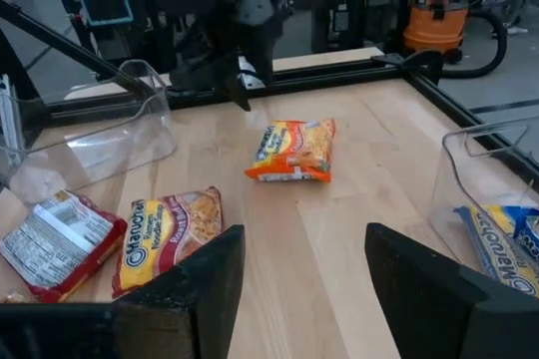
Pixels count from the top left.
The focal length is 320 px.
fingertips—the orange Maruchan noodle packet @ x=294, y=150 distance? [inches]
13.4 inches from the fingertips.
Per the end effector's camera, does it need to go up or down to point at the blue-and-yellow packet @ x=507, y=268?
Down, in the camera frame.
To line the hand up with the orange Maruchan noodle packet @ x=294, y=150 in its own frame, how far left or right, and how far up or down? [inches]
The gripper should go 0.7 inches to the right and 2.4 inches down.
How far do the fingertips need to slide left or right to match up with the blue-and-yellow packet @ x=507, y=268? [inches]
8.0 inches to the right or so.
